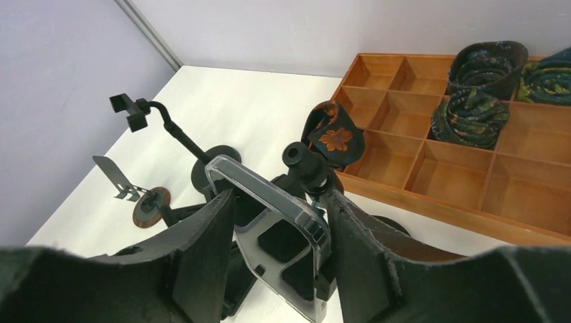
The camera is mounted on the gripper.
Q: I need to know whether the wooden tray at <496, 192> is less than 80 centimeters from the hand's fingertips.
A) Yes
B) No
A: A)
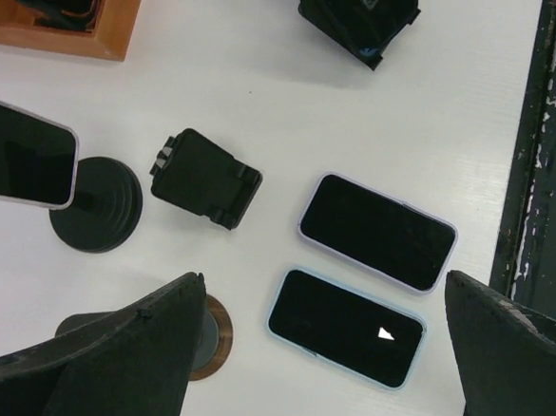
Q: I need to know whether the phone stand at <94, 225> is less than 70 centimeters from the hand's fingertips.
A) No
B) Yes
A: B)
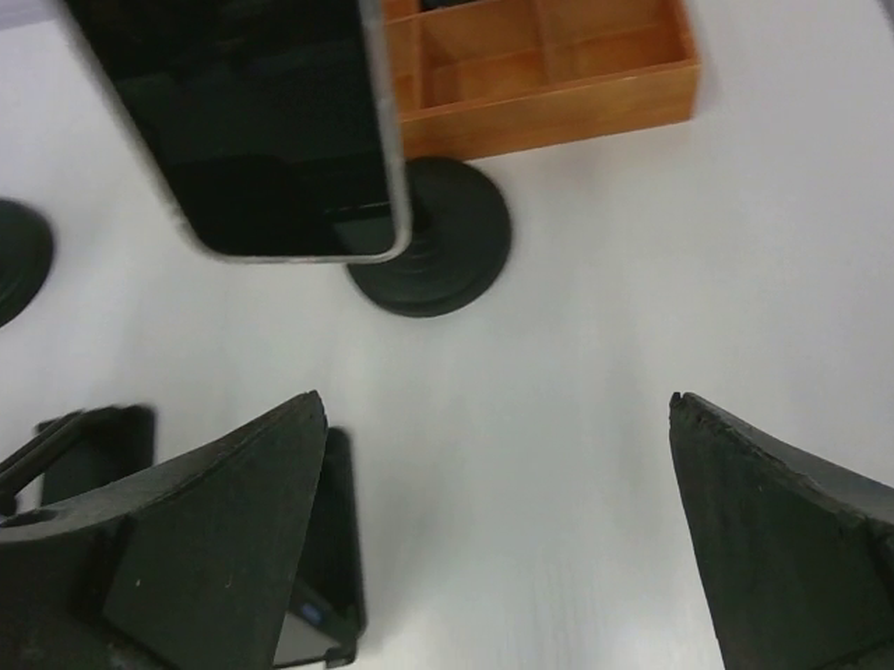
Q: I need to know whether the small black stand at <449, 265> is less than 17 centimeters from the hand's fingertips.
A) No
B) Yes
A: A)
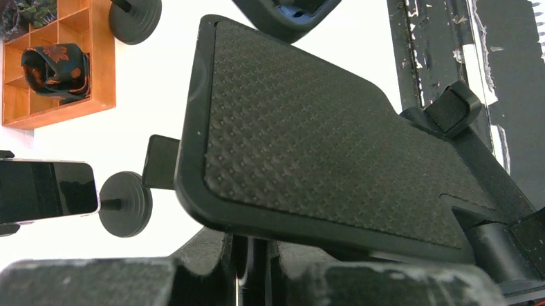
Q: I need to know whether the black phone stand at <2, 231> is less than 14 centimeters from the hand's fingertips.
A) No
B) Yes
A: A)
